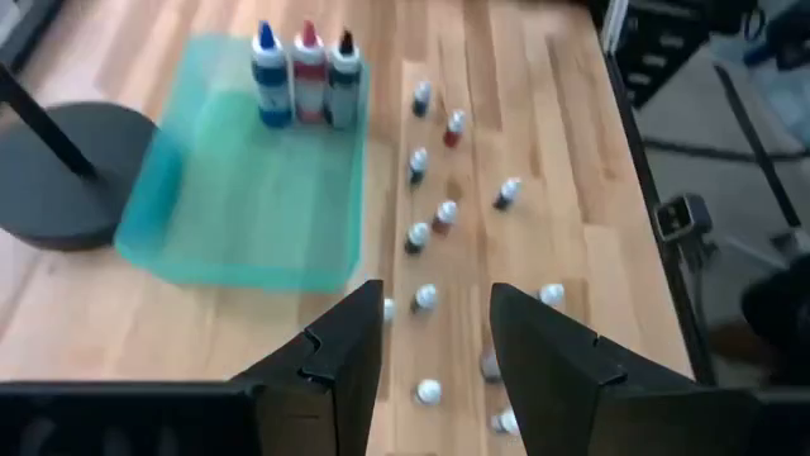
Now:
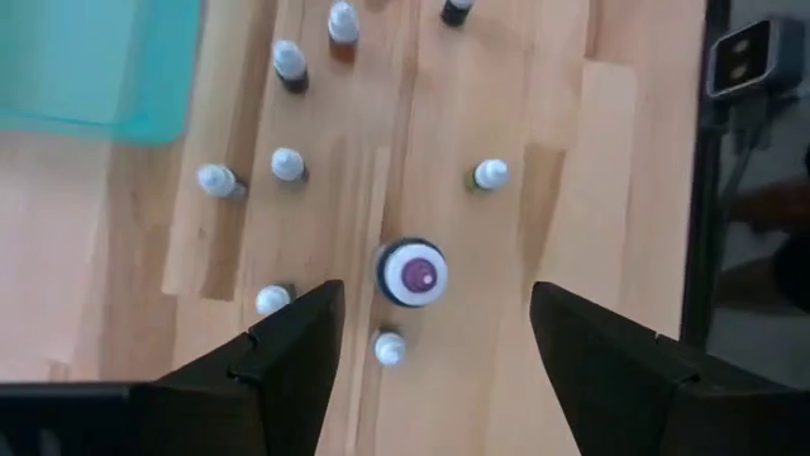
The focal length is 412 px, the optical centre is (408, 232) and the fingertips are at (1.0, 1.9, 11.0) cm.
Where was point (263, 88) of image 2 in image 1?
[394, 252]
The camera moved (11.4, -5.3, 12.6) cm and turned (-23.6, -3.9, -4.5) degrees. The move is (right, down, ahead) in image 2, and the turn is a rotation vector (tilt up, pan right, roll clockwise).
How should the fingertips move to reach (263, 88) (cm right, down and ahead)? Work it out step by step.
Same point in image 1: (394, 252)
Lens distortion: small
Without the rotation = (394, 252) rotated by (23.6, 3.9, 4.5) degrees = (428, 75)
Parallax in x = 428 - 263 = 165 px
Pixels from centre = 428 - 408 = 20 px
Depth = (focal length × move right - pixels from centre × move ahead) / parallax = (412 × 11.4 - 20 × 12.6) / 165 = (4696.8 - 252) / 165 = 4444.8 / 165 = 26.9 cm
Right of the camera = (x - centre x) × depth / focal length = (263 - 408) × 26.9 / 412 = -9.5 cm
Down from the camera = (y - centre y) × depth / focal length = (88 - 232) × 26.9 / 412 = -9.4 cm
From the fingertips = (right, down, depth) - fingertips = (-9.5, -9.4, 26.9) - (1.0, 1.9, 11.0) = (-10.5, -11.3, 15.9) cm
Between the fingers? no
